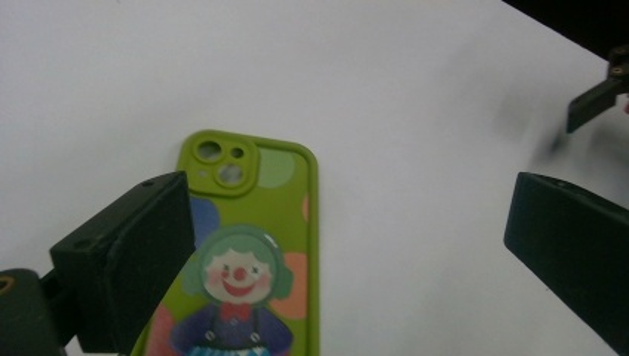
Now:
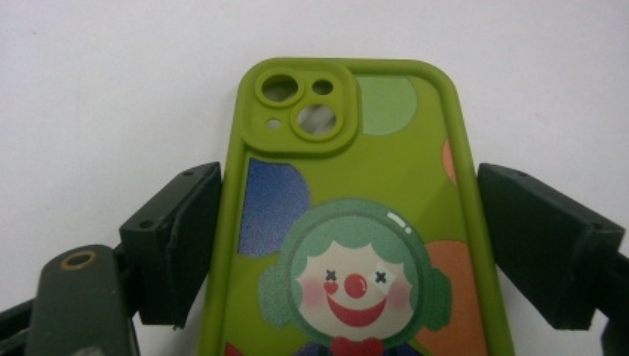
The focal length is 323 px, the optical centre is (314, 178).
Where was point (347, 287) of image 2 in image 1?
[235, 274]
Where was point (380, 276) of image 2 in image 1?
[254, 269]
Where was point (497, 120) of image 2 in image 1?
[340, 179]
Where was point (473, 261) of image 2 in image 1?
[308, 262]
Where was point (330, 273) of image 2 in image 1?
[225, 266]
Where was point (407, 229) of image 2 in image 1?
[274, 244]
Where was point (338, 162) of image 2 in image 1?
[236, 202]
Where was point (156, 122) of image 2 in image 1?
[105, 164]
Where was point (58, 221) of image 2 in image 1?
[22, 235]
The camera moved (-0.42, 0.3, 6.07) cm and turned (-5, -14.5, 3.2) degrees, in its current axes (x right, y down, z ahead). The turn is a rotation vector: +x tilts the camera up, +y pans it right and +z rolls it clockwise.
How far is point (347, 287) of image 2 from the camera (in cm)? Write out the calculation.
Match in image 1: (235, 274)
Lens distortion: small
Corrected for the turn = (235, 274) rotated by (5, 14.5, -3.2) degrees = (323, 244)
Disparity in y = 244 - 287 = -43 px
Pixels from centre = 244 - 178 = 66 px
Depth = (focal length * move down - pixels from centre * move ahead) / disparity = (323 * 0.3 - 66 * 6.07) / (-43) = (96.9 - 400.62) / (-43) = -303.72 / (-43) = 7.1 cm
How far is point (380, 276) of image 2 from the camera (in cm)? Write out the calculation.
Match in image 1: (254, 269)
Lens distortion: small
Corrected for the turn = (254, 269) rotated by (5, 14.5, -3.2) degrees = (341, 239)
Disparity in x = 341 - 380 = -39 px
Pixels from centre = 341 - 314 = 27 px
Depth = (focal length * move right - pixels from centre * move ahead) / disparity = (323 * (-0.42) - 27 * 6.07) / (-39) = (-135.66 - 163.89) / (-39) = -299.55 / (-39) = 7.7 cm
